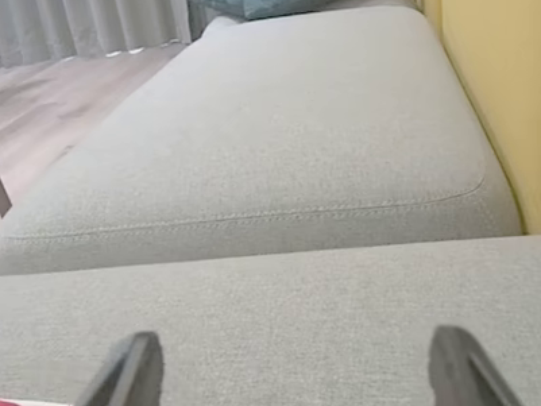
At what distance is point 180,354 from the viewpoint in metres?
0.361

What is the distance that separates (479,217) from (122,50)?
142.83 inches

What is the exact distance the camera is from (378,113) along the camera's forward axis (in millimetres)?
810

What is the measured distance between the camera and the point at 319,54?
1166mm

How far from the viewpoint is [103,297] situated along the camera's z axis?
0.452 meters

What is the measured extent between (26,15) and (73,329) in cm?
398.6

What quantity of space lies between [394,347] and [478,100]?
655 mm

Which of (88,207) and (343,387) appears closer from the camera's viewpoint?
(343,387)

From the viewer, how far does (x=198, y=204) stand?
2.225ft

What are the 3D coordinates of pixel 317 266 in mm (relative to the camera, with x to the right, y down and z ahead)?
(32, 43, 449)

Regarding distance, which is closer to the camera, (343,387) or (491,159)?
(343,387)

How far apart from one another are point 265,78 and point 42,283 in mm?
615

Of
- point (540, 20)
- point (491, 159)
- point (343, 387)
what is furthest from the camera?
point (491, 159)

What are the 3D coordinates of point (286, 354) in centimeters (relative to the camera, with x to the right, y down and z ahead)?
(0.9, 8.0, 34.4)

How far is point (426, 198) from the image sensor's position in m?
0.638

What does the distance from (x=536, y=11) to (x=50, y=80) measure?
10.682 feet

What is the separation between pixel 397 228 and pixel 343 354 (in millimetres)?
309

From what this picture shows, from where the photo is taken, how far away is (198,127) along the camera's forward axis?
83.4cm

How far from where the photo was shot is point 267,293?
1.365ft

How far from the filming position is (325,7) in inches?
69.53

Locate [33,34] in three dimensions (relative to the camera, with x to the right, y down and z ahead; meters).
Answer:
(-1.375, -0.965, 4.051)

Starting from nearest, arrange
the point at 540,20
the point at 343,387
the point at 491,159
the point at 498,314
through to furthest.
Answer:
the point at 343,387 < the point at 498,314 < the point at 540,20 < the point at 491,159
